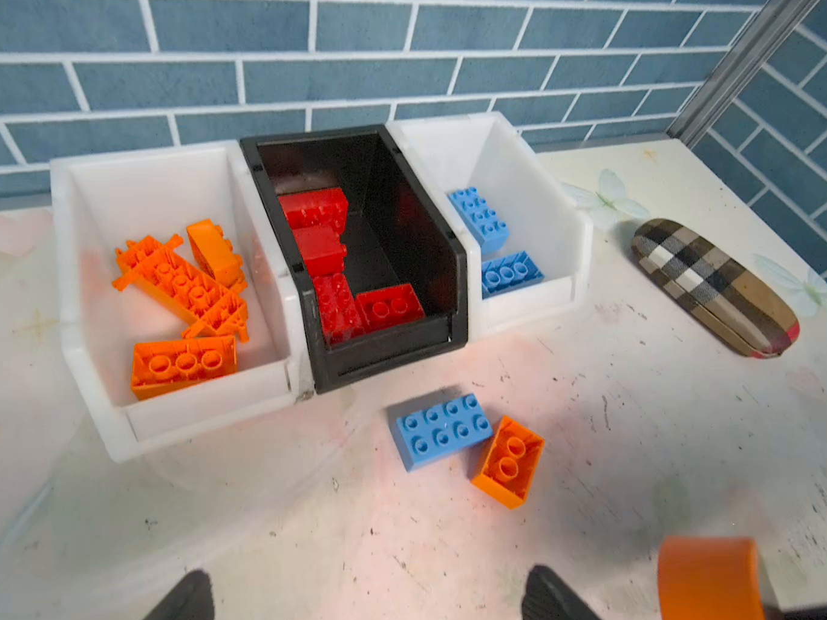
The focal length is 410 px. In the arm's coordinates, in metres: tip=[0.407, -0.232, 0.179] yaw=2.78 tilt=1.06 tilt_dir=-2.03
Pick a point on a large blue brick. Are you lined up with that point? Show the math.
Large blue brick: pixel (196, 23)
Going straight down, the gripper lands at: (316, 607)
Offset right in the image ~ -0.124 m
Offset up in the image ~ 0.352 m
Image right, in the arm's axes = (cos(yaw), sin(yaw)) = (cos(2.78), sin(2.78)) = (-0.935, 0.354)
Image up, in the arm's axes = (-sin(yaw), cos(yaw)) = (-0.354, -0.935)
Move = offset right * image right + offset up * image up = -0.124 * (-0.935, 0.354) + 0.352 * (-0.354, -0.935) = (-0.009, -0.373) m
New position = tip + move = (0.407, -0.232) + (-0.009, -0.373) = (0.398, -0.605) m
Distance to move = sqrt((-0.009)**2 + (-0.373)**2) = 0.373 m
Lined up (within 0.02 m)? 0.373 >= 0.02, so no
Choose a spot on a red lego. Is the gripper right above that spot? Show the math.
Red lego: pixel (390, 306)
Going straight down, the gripper lands at: (316, 607)
Offset right in the image ~ 0.043 m
Offset up in the image ~ 0.186 m
Image right, in the arm's axes = (cos(yaw), sin(yaw)) = (cos(2.78), sin(2.78)) = (-0.935, 0.354)
Image up, in the arm's axes = (-sin(yaw), cos(yaw)) = (-0.354, -0.935)
Move = offset right * image right + offset up * image up = 0.043 * (-0.935, 0.354) + 0.186 * (-0.354, -0.935) = (-0.106, -0.159) m
New position = tip + move = (0.407, -0.232) + (-0.106, -0.159) = (0.301, -0.391) m
Distance to move = sqrt((-0.106)**2 + (-0.159)**2) = 0.191 m
Lined up (within 0.02 m)? 0.191 >= 0.02, so no
